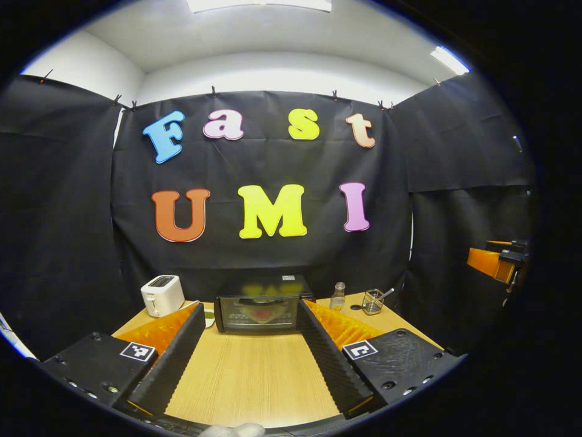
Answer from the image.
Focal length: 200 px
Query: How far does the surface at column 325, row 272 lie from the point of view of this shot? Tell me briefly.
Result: The surface at column 325, row 272 appears at a camera distance of 37.9 in.
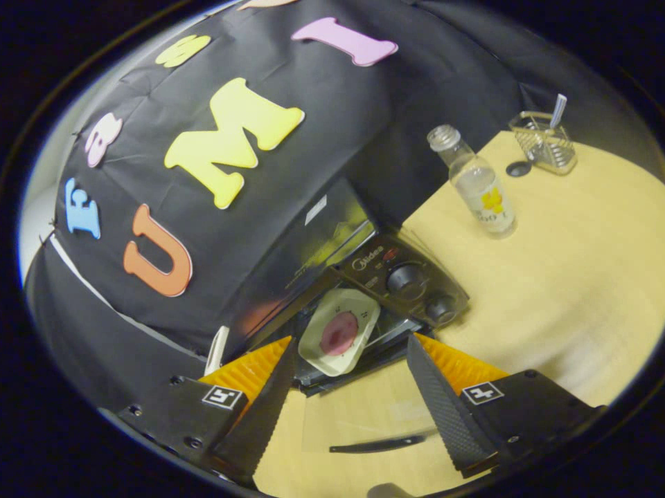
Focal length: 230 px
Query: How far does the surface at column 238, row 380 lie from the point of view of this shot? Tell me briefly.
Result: The surface at column 238, row 380 appears at a camera distance of 3.3 in.
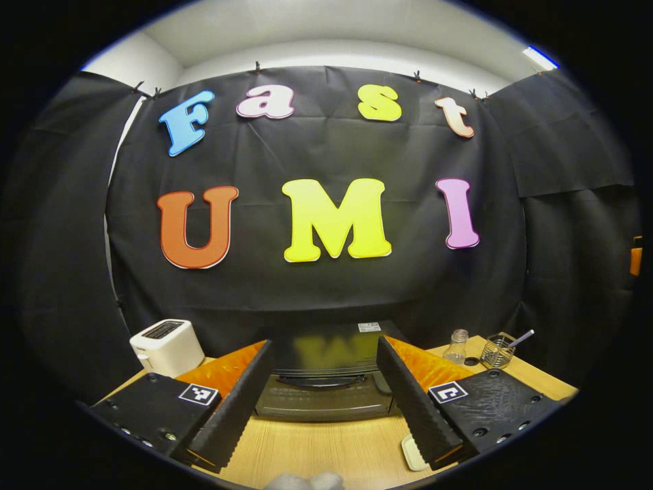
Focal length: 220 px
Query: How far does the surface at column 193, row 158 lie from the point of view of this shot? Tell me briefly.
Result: The surface at column 193, row 158 appears at a camera distance of 23.5 in.
